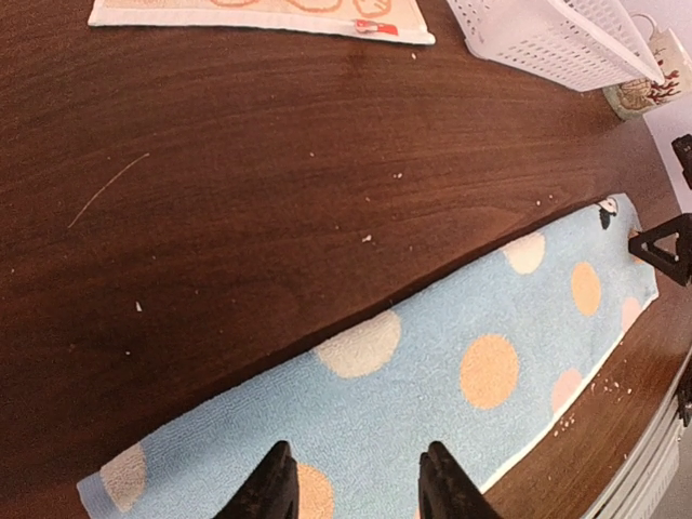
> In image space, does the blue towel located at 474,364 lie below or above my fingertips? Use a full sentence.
In the image, the blue towel located at 474,364 is above the fingertips.
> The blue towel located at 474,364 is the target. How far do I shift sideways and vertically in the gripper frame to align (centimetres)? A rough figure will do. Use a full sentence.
To center the blue towel located at 474,364 on the tool axis, the gripper moves 7 cm right and 4 cm down.
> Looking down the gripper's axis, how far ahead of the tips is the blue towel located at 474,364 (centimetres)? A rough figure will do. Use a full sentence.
The blue towel located at 474,364 lies ahead of the gripper tips, along the gripper axis, by 10 cm.
